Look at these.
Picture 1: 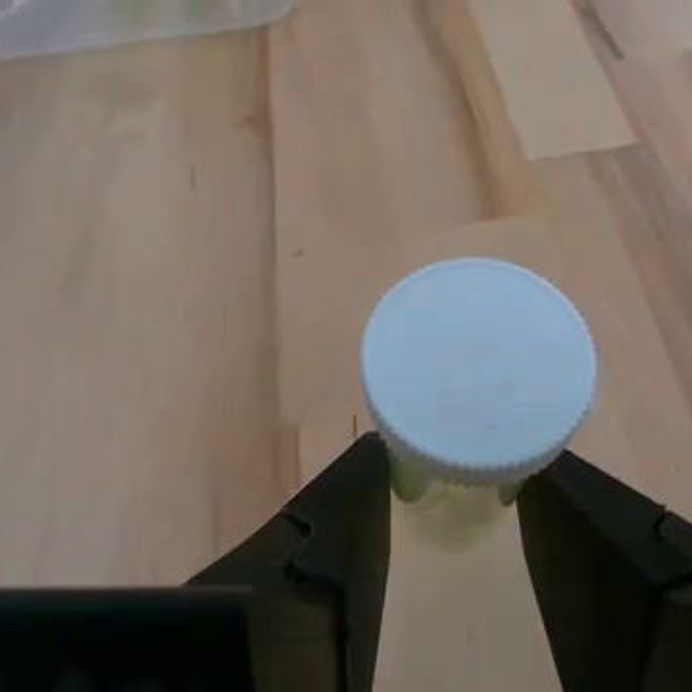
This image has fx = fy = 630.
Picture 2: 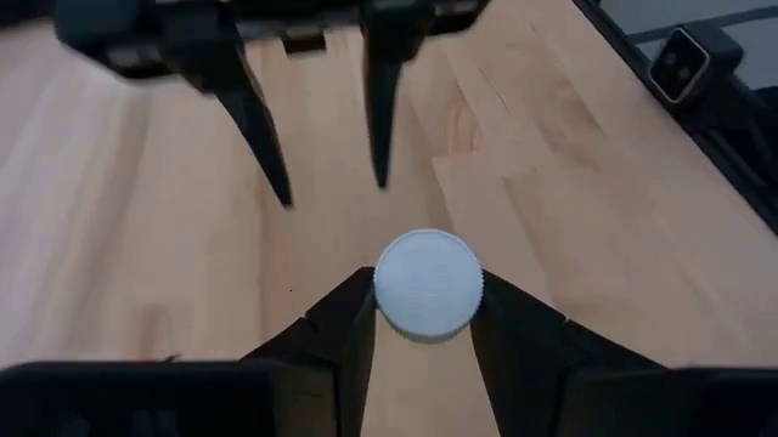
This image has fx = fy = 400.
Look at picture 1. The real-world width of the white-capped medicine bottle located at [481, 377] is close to 0.026 m.
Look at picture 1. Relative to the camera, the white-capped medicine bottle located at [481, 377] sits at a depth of 0.068 m.
